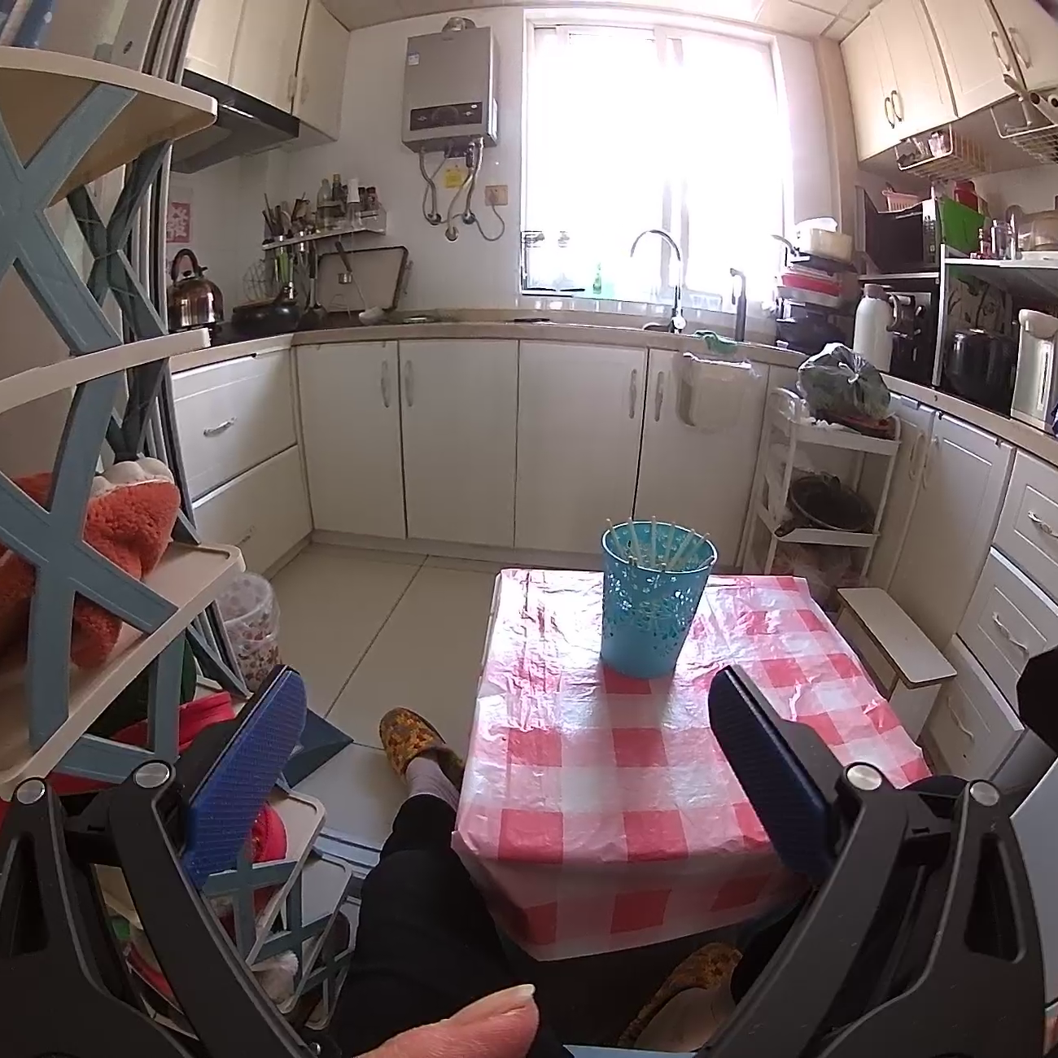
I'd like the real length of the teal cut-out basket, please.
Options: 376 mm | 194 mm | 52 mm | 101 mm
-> 194 mm
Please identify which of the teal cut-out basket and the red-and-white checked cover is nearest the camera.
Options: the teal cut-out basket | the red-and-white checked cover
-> the red-and-white checked cover
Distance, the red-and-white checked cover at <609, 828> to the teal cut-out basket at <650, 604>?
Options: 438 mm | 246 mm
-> 246 mm
